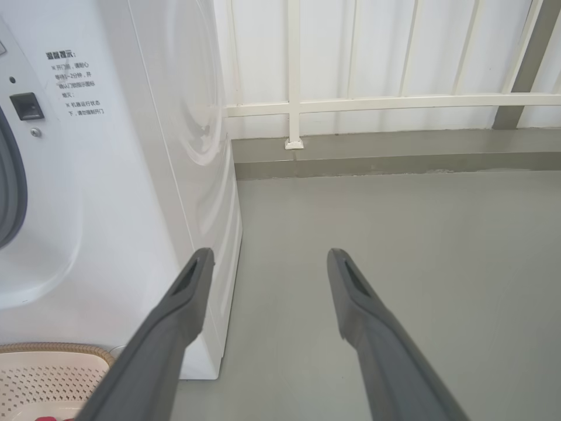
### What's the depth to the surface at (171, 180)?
0.274 m, roughly.

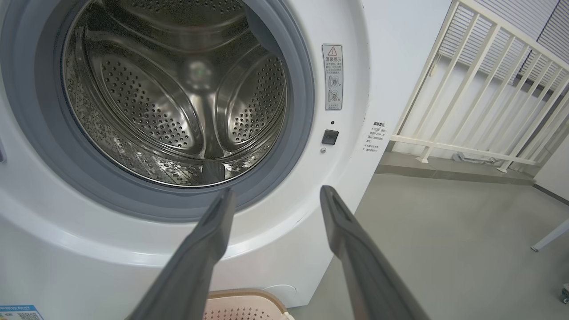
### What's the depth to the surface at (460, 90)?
1.421 m, roughly.

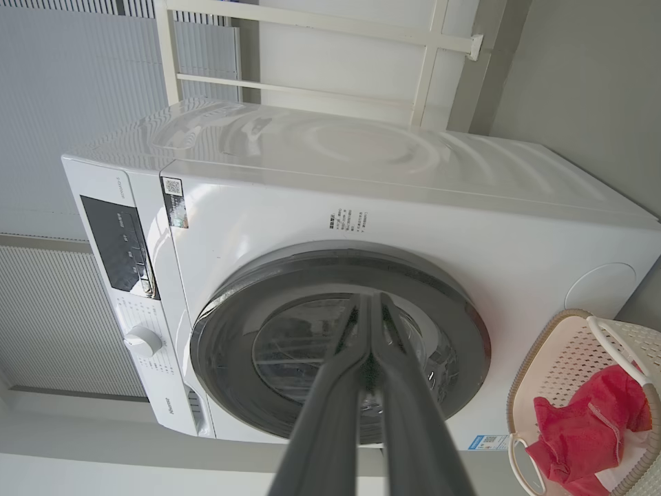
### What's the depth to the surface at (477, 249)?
0.425 m, roughly.

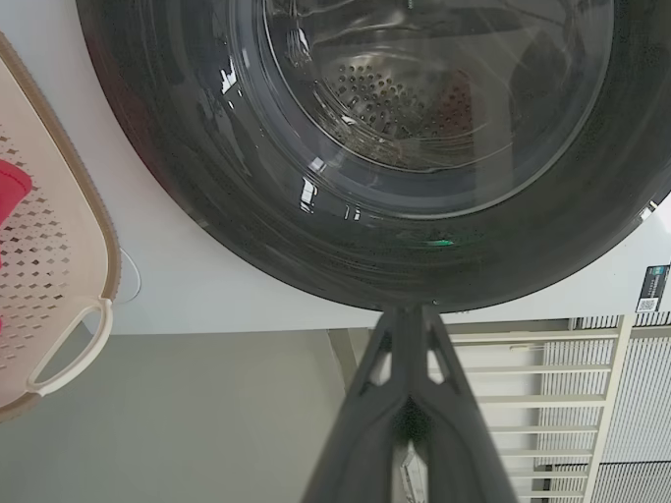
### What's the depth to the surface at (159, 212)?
0.498 m, roughly.

